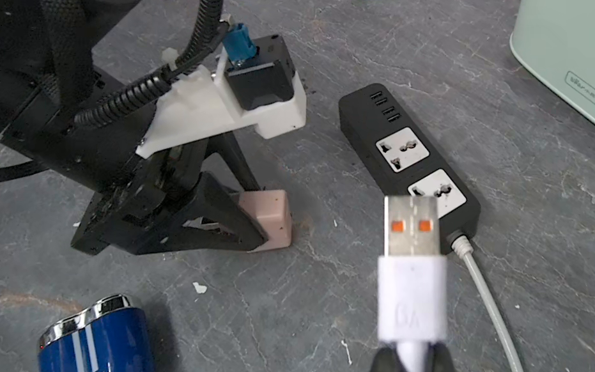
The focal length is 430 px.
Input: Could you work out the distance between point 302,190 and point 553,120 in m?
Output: roughly 0.248 m
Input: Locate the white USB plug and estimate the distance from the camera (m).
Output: 411,265, 0.089 m
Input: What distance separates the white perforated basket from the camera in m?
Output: I'd need a view that shows the white perforated basket, and this one doesn't.
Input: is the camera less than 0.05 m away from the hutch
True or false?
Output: I can't find the hutch in this picture.
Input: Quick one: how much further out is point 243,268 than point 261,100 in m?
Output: roughly 0.109 m
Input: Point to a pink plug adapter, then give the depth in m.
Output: 271,218, 0.326 m
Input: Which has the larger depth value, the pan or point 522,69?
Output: I can't see the pan here.
